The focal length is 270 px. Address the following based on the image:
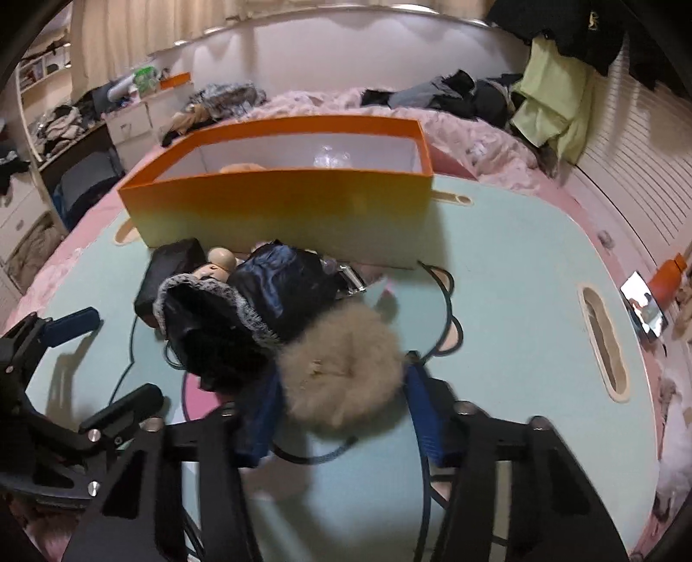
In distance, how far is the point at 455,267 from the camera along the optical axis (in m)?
0.169

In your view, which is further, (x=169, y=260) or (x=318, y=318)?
(x=169, y=260)

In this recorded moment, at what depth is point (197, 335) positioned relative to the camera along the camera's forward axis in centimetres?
8.7

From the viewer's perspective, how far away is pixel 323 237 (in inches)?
6.19

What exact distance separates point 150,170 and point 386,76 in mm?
1265

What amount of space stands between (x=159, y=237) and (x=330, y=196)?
153 millimetres

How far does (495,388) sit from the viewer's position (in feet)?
0.370

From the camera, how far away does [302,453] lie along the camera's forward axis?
98 millimetres

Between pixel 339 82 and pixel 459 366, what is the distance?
54.64 inches

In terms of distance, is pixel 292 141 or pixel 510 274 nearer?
pixel 510 274

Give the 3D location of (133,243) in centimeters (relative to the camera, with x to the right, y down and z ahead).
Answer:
(-21.1, -4.3, 20.3)

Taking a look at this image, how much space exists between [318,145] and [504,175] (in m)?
0.532

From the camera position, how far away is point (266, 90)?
107.5 cm

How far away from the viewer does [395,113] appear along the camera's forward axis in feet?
1.838

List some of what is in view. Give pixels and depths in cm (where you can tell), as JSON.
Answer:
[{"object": "phone", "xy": [645, 309]}, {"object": "black lace dress", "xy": [277, 290]}, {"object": "brown plush", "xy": [242, 167]}, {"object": "beige fluffy ball", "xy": [342, 372], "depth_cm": 9.6}, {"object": "black pouch", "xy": [169, 268], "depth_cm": 13.5}, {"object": "orange box", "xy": [281, 203], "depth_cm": 14.2}]

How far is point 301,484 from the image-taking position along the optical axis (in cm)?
8.9

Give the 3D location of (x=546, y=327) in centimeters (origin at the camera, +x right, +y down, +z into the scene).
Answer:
(13.2, 2.6, 13.3)

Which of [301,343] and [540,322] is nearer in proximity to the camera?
[301,343]
